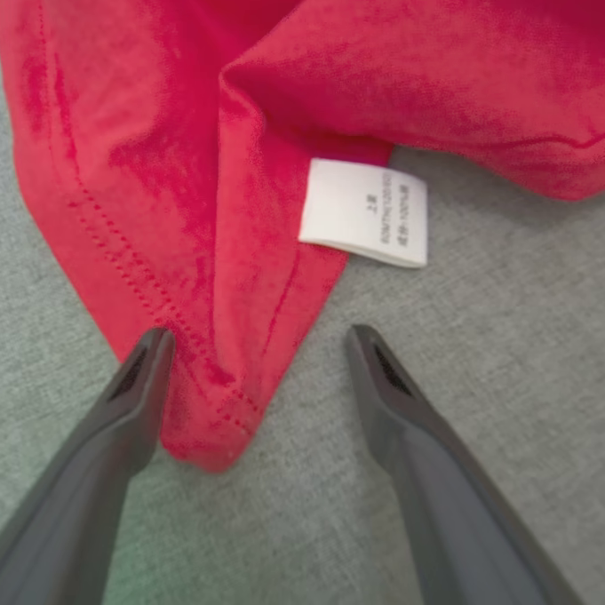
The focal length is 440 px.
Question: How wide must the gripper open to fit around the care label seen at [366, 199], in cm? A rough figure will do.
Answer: That'd be about 3 centimeters.

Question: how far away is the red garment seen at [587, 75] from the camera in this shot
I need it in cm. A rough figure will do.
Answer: About 9 centimeters from the camera.

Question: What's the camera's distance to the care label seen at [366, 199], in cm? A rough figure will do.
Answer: I'd say 10 centimeters.

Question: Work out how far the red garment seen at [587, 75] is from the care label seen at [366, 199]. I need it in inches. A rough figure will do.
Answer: It comes to 2 inches.

